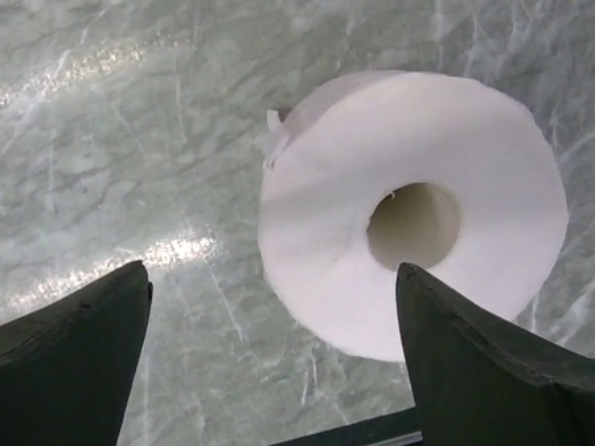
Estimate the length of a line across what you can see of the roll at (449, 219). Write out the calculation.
Real size: about 11.2 cm
Edge pixels: (259, 207), (565, 227)
Apparent size = sqrt((565 - 259)^2 + (227 - 207)^2) = 307 px
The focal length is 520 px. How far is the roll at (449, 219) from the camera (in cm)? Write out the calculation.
Distance from the camera = focal length * real size / apparent size = 520 * 11.2 / 307 = 19.0 cm
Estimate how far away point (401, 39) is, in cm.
26.8
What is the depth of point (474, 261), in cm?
19.3
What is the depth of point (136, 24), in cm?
26.5
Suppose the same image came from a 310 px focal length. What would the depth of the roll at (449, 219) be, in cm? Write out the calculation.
Distance from the camera = focal length * real size / apparent size = 310 * 11.2 / 307 = 11.3 cm
